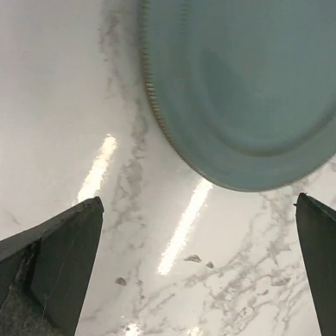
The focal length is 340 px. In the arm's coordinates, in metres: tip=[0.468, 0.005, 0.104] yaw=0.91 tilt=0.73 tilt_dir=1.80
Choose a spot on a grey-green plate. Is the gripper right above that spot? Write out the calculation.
Grey-green plate: pixel (265, 67)
Going straight down, the gripper lands at: (132, 153)
Gap right in the picture: about 0.102 m
Gap up in the picture: about 0.050 m
Picture right, in the arm's axes = (cos(yaw), sin(yaw)) = (cos(0.91), sin(0.91)) = (0.614, 0.790)
Picture up, in the arm's axes = (-sin(yaw), cos(yaw)) = (-0.790, 0.614)
Move = gap right * picture right + gap up * picture up = 0.102 * (0.614, 0.790) + 0.050 * (-0.790, 0.614) = (0.023, 0.111) m
New position = tip + move = (0.468, 0.005) + (0.023, 0.111) = (0.491, 0.116) m
Distance to move = sqrt(0.023^2 + 0.111^2) = 0.113 m
Lined up (within 0.02 m)? 0.113 >= 0.02, so no
